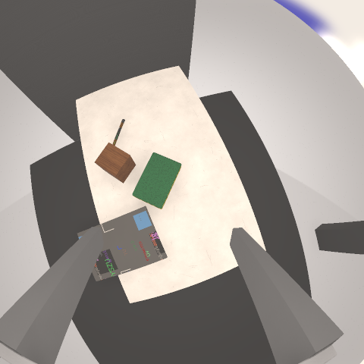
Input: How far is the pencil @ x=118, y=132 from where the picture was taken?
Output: 42.8 centimetres
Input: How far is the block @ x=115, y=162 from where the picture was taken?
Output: 34.7 centimetres
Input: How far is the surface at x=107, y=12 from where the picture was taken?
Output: 32.1 centimetres
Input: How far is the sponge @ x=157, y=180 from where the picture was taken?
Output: 38.7 centimetres
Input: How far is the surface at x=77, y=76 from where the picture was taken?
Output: 50.6 centimetres
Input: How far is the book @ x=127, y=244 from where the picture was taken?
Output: 36.5 centimetres
